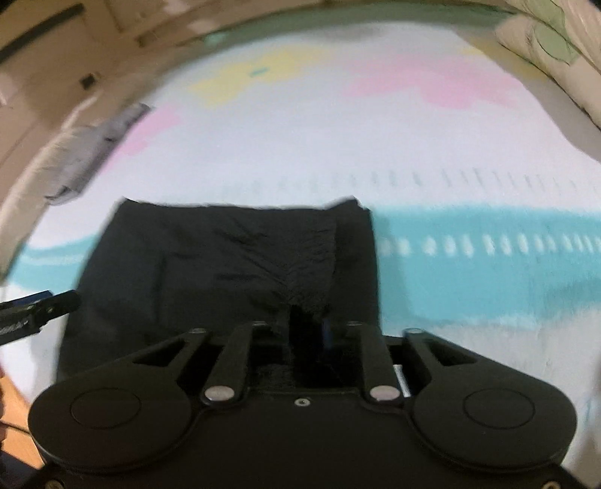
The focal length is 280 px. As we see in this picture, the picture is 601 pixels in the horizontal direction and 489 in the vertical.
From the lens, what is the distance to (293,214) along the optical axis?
0.21 m

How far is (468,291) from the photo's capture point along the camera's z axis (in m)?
0.17

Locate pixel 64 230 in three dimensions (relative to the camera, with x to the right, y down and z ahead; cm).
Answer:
(-45.4, -3.2, 38.5)

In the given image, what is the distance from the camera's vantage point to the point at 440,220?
0.21 meters

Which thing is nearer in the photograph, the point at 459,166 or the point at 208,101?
the point at 459,166

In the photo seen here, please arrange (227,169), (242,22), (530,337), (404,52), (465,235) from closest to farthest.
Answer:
(530,337) → (465,235) → (227,169) → (404,52) → (242,22)

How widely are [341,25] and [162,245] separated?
32.28 inches

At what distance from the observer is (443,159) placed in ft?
0.82

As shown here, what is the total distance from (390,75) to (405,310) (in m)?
0.39

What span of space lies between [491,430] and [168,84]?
0.95 metres

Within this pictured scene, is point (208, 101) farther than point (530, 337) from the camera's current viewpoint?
Yes

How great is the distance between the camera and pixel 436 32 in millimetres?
503

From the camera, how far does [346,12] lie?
0.72 meters

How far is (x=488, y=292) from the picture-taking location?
0.550 ft

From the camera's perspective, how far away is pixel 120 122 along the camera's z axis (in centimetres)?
53.3

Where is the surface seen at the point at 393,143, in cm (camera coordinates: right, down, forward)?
(9.6, -11.1, 27.8)

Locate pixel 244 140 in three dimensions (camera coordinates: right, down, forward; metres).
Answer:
(-0.081, -0.143, 0.355)

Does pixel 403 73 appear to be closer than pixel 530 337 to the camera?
No

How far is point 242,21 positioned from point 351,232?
1169 millimetres

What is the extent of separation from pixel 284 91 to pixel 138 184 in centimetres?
28.3

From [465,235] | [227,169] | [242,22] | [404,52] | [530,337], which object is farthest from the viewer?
[242,22]

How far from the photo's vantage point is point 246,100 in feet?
1.44

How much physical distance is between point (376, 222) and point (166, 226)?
0.613 ft
